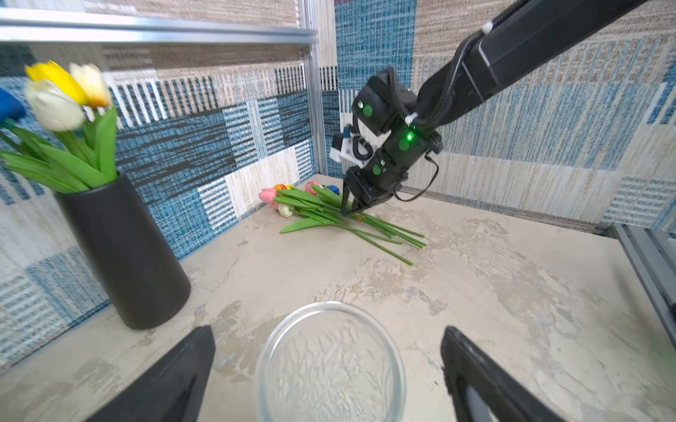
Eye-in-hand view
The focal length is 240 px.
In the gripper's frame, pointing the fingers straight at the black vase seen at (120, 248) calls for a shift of 25.9 centimeters left and 9.7 centimeters down.
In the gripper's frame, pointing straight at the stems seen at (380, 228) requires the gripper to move down.
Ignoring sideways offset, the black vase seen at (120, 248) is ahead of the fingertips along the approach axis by 18.9 centimeters.
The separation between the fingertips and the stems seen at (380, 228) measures 43.5 centimeters.
